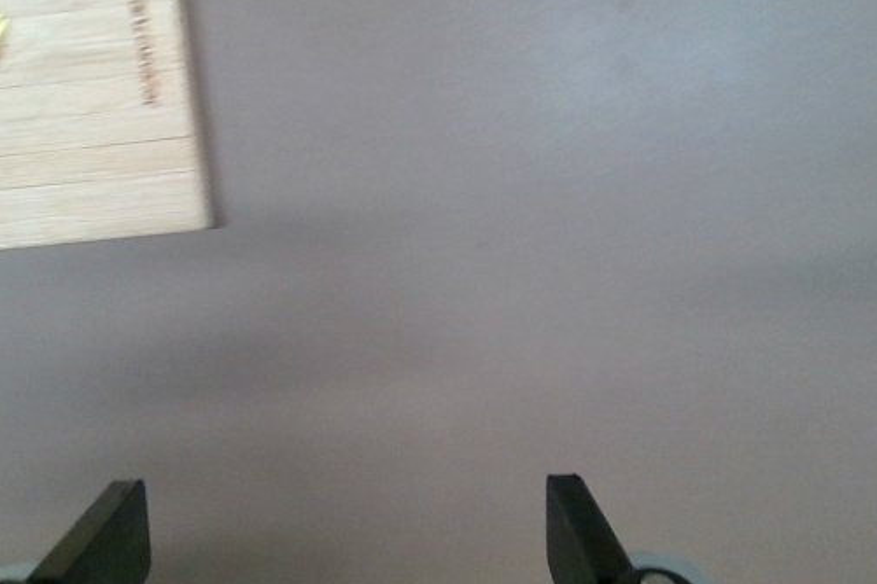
How far away along the pointing direction is the rectangular wooden cutting board at x=60, y=146 from the gripper fingertips? A rough figure will do. Write numbers in words.
Thirty centimetres.

Distance and direction, both horizontal and vertical, from the gripper's aim to the rectangular wooden cutting board at x=60, y=146? A rough figure will do. Write numbers in words.
Twenty-one centimetres left, nine centimetres up.

